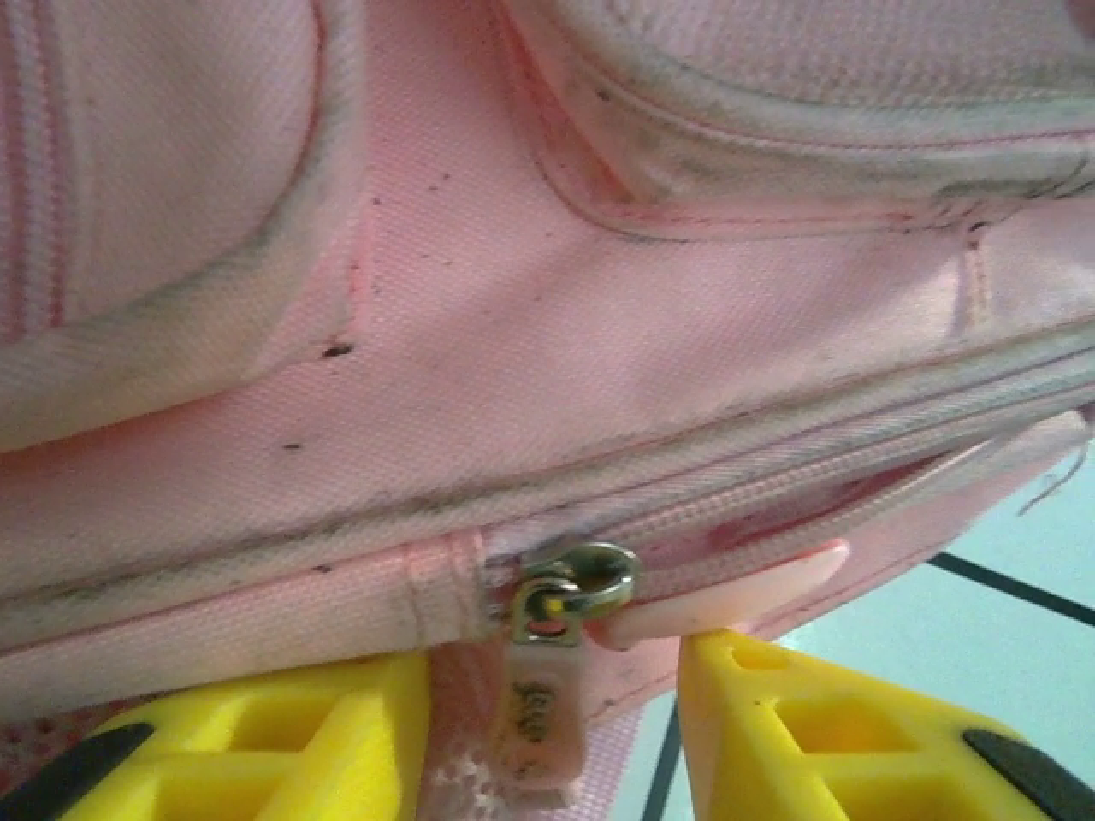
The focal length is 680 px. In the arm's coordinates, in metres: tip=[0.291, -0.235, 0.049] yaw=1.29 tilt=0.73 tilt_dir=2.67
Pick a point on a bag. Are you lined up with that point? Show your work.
Bag: at (397, 295)
Where the gripper would land if lowered vertically: (554, 660)
Offset right in the image ≈ -0.022 m
Offset up in the image ≈ 0.040 m
Image right, in the arm's axes = (cos(yaw), sin(yaw)) = (cos(1.29), sin(1.29)) = (0.277, 0.961)
Image up, in the arm's axes = (-sin(yaw), cos(yaw)) = (-0.961, 0.277)
Move = offset right · image right + offset up · image up = -0.022 · (0.277, 0.961) + 0.040 · (-0.961, 0.277) = (-0.045, -0.010) m
Goal = tip + move = (0.291, -0.235) + (-0.045, -0.010) = (0.246, -0.245) m
Distance to move = √((-0.045)² + (-0.010)²) = 0.046 m
Lined up (within 0.02 m)? 0.046 ≥ 0.02, so no
